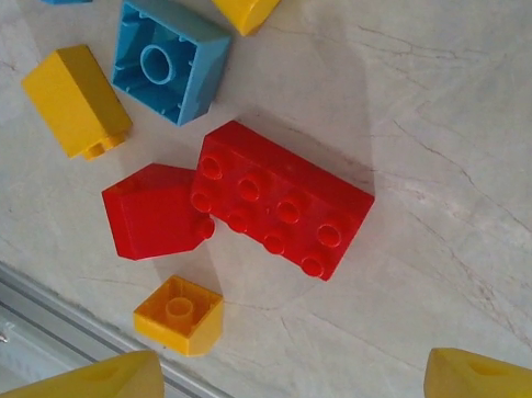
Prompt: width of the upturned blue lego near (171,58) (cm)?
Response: 3.7 centimetres

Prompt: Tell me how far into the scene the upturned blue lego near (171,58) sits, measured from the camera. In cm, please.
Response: 14.3 centimetres

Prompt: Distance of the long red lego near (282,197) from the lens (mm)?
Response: 149 millimetres

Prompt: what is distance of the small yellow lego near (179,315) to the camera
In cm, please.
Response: 21.2 centimetres

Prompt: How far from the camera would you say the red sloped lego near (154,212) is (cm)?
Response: 17.5 centimetres

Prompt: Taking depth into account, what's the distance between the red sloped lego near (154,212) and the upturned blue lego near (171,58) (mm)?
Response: 62 millimetres

